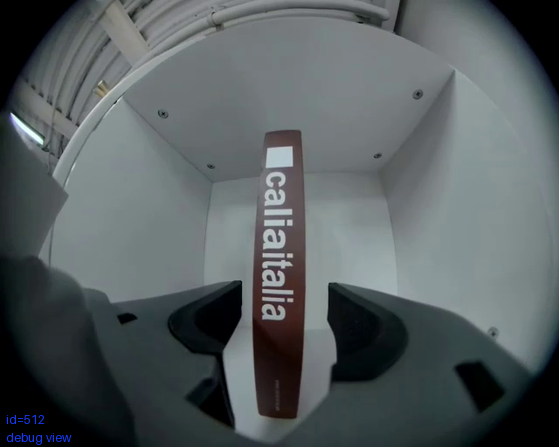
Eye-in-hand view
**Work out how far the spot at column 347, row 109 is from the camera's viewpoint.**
Roughly 11.9 centimeters.

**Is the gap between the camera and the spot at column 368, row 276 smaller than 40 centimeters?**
yes

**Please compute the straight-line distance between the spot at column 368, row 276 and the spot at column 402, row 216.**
It comes to 11.9 centimeters.

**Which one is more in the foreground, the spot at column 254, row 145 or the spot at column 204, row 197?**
The spot at column 254, row 145 is closer.

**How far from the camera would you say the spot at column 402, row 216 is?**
Approximately 18.0 centimeters.

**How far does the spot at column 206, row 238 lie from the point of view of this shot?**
That's 24.3 centimeters.

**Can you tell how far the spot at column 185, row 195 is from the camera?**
20.3 centimeters or so.

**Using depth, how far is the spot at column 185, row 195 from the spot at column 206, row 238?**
9.3 centimeters

